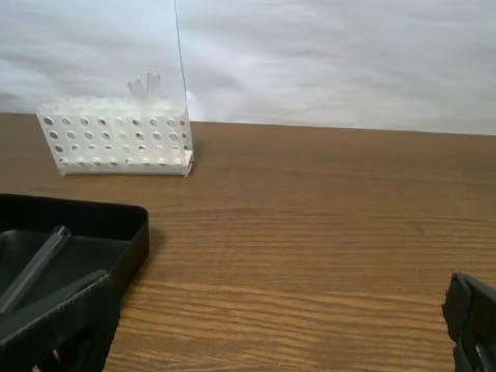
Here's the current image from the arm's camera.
measured depth of the rack at x=116, y=138 ... 45.2cm
the rack at x=116, y=138 horizontal side vs hand ... left
